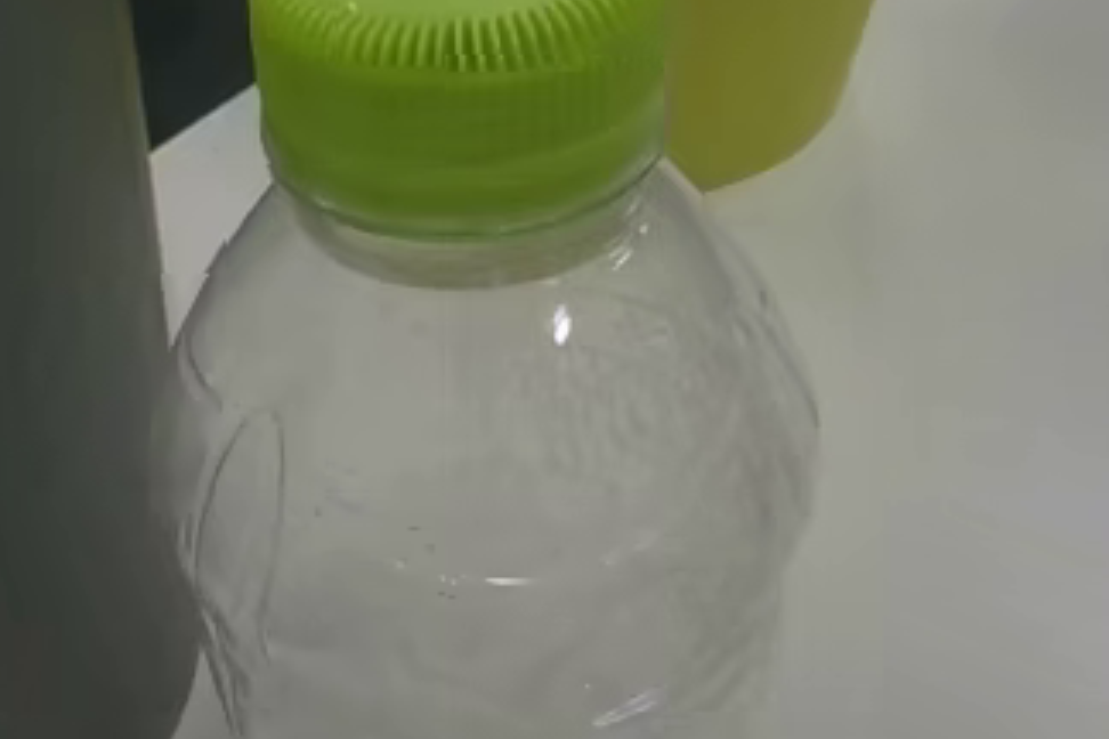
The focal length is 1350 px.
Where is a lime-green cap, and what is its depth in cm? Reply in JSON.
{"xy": [439, 39], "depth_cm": 9.0}
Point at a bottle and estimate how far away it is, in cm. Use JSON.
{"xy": [491, 504], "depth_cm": 11.1}
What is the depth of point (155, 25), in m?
1.90
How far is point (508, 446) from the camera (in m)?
0.11
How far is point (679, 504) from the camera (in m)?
0.12
